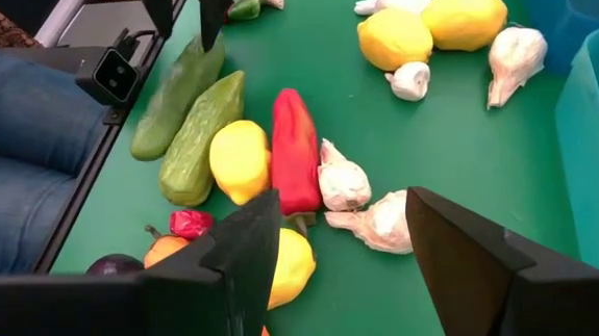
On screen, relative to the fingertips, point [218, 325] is lower.
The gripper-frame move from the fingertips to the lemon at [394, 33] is 0.063 metres right, 0.047 metres up and 0.205 metres forward.
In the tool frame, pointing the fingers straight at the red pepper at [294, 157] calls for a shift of 0.020 metres left and 0.040 metres down.
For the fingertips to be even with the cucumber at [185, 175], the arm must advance 0.143 metres.
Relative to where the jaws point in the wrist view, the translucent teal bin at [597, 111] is 0.008 metres up.
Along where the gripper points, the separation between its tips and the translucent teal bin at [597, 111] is 0.095 metres.
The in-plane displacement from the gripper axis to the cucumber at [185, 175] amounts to 0.105 metres left and 0.055 metres down.
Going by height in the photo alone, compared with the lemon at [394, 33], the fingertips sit lower.
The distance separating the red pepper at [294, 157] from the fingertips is 0.148 metres.
